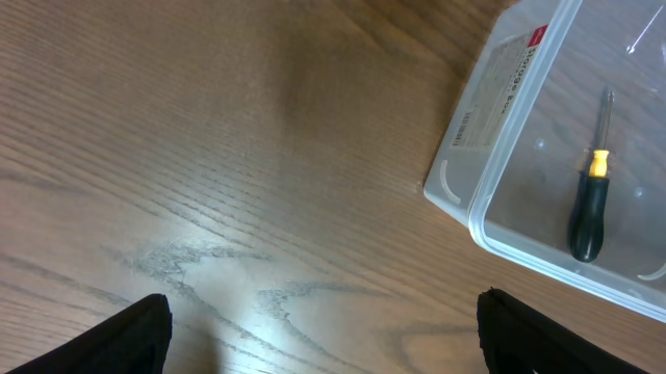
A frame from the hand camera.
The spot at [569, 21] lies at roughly 175 mm from the camera.
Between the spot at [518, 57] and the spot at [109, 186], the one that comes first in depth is the spot at [518, 57].
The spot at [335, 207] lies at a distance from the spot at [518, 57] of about 162 mm.
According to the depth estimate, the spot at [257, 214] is 263 mm from the camera.
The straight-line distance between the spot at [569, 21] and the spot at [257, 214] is 230 mm.
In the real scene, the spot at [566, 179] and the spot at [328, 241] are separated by 222 mm, point to point.
